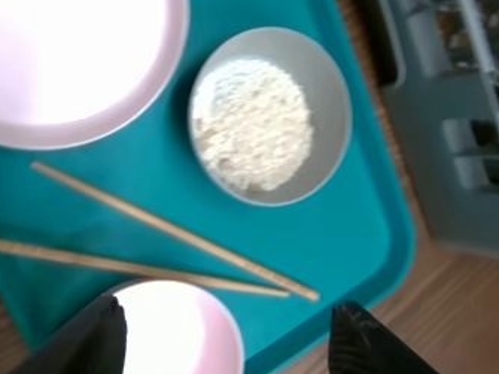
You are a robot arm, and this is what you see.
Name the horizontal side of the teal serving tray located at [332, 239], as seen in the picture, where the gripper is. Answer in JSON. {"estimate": "left"}
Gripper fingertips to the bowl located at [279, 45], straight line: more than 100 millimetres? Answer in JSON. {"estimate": true}
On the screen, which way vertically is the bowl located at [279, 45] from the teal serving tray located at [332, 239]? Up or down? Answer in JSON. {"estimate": "up"}
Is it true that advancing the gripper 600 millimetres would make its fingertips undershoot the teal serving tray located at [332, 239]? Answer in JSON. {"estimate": false}
